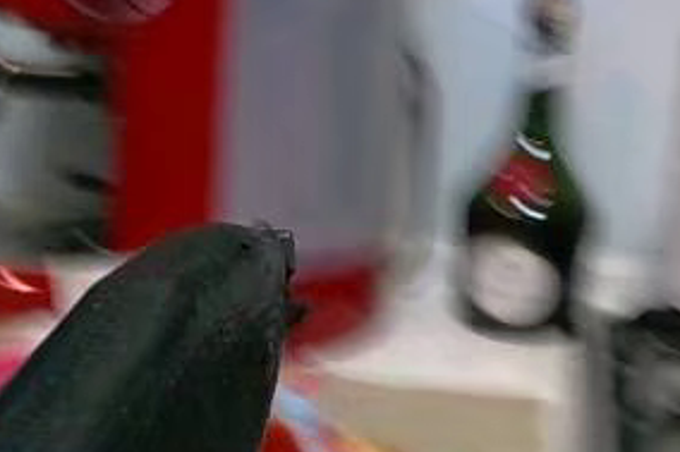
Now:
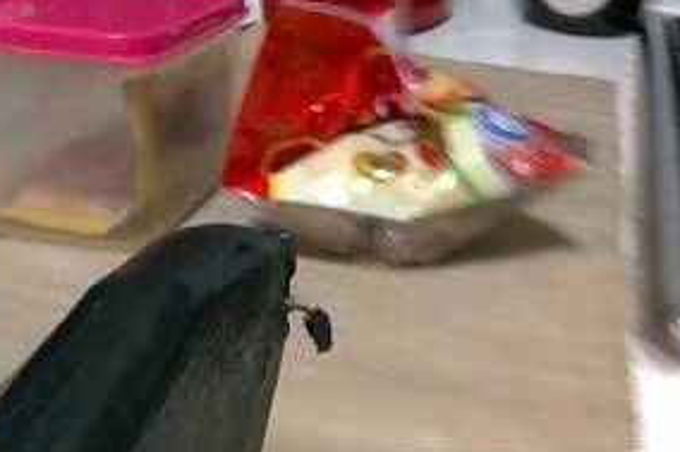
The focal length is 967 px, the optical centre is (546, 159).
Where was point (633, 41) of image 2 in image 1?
[567, 351]
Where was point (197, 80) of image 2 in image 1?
out of view
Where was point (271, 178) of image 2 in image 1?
out of view
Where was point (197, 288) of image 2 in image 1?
on the gripper
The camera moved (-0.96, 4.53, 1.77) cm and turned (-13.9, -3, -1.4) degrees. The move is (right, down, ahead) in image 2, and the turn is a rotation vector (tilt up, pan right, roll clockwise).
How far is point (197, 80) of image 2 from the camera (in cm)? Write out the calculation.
Match in image 1: out of view, so can't triangulate
Depth ≈ 29.6 cm
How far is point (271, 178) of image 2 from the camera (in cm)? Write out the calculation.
Match in image 1: out of view, so can't triangulate
Depth ≈ 28.4 cm
